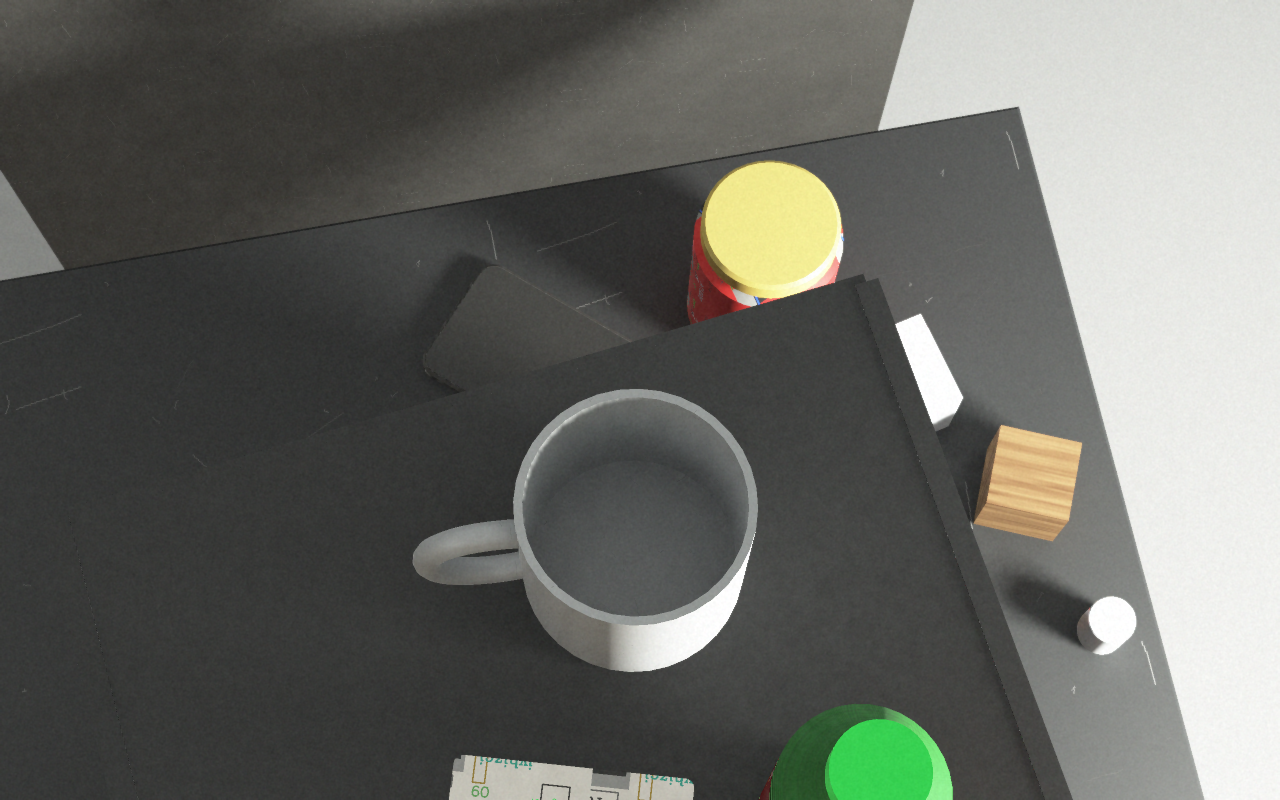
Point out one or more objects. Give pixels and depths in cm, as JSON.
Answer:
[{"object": "mug", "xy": [619, 530], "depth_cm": 80.6}, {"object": "cylinder", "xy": [1106, 625], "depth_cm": 110.6}]

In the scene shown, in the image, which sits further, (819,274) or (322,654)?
(819,274)

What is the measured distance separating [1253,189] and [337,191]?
39.83 inches

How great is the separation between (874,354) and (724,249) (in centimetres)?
24.6

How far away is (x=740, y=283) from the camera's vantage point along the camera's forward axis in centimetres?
106.5

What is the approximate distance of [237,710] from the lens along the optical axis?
788 millimetres

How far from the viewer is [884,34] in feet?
4.990

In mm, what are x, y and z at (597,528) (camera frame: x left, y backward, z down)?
(16, -806, 47)

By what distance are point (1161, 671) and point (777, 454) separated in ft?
1.297

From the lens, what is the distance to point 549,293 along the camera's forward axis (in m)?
1.179

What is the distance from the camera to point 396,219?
3.933 feet

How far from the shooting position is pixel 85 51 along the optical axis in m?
1.332

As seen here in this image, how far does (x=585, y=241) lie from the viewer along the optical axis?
119.6 centimetres

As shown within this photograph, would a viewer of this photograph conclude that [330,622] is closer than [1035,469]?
Yes

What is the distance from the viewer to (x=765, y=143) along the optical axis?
1660mm

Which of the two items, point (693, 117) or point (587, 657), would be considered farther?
point (693, 117)

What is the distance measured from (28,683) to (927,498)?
20.74 inches

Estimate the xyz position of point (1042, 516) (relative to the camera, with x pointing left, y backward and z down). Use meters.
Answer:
(-0.204, -1.112, 0.059)
